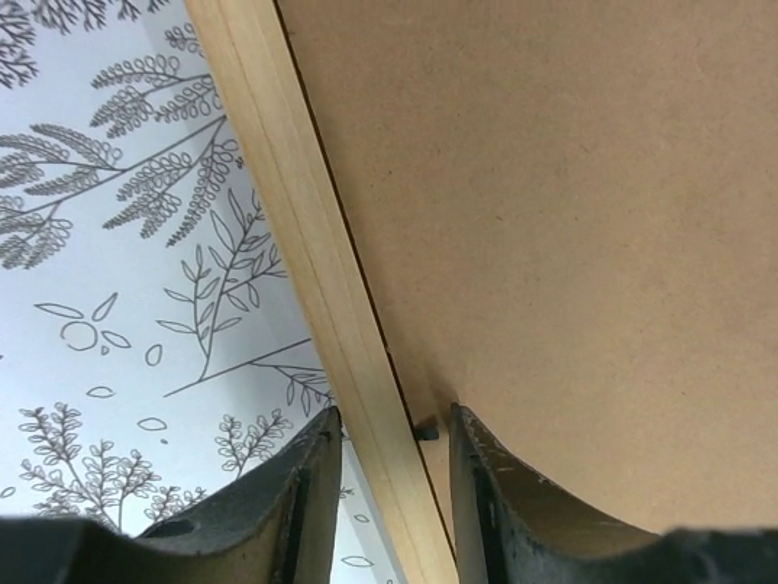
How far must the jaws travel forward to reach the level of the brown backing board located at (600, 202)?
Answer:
31 millimeters more.
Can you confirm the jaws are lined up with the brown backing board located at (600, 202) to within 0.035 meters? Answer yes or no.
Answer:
No.
